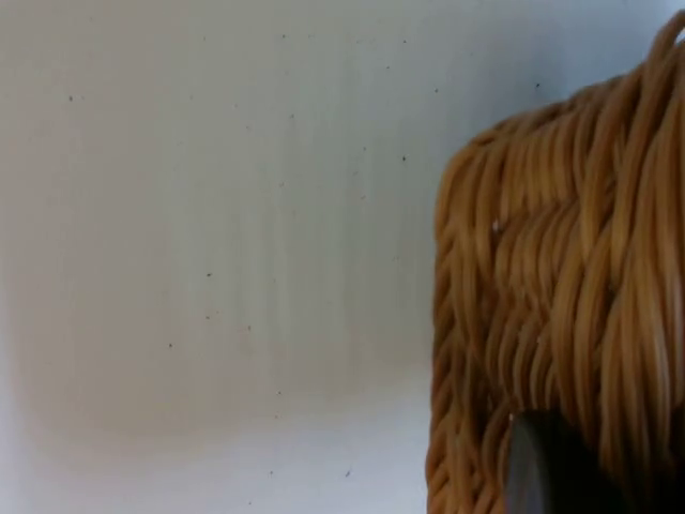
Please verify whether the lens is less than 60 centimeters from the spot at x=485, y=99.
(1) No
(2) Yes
2

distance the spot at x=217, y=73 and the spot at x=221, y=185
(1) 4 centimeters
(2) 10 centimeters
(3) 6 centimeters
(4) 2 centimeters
1

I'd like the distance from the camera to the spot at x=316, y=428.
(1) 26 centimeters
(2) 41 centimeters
1

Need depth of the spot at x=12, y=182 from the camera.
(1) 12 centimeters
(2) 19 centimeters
2

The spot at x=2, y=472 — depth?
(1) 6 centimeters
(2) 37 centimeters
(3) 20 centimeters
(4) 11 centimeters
3

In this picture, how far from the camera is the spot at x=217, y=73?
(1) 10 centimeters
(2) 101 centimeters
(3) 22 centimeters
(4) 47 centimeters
3

